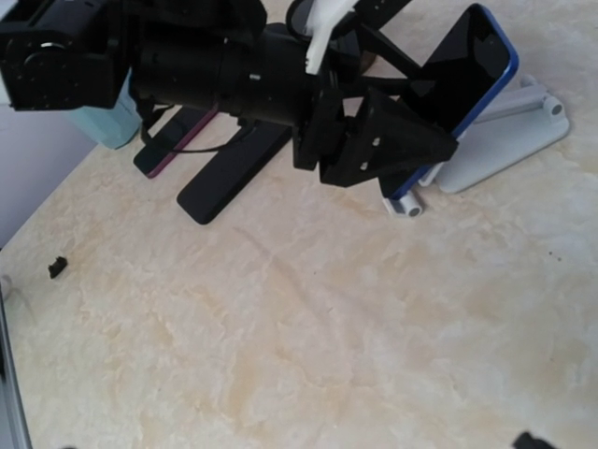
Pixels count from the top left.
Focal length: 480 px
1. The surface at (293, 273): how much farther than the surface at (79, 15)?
12.8 cm
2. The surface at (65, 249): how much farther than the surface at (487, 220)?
27.1 cm
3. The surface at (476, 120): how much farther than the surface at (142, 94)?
8.9 cm
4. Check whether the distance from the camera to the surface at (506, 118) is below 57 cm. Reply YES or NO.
YES
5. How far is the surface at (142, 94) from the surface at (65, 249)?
39.2 cm
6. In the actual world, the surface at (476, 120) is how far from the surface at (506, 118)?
2.5 cm
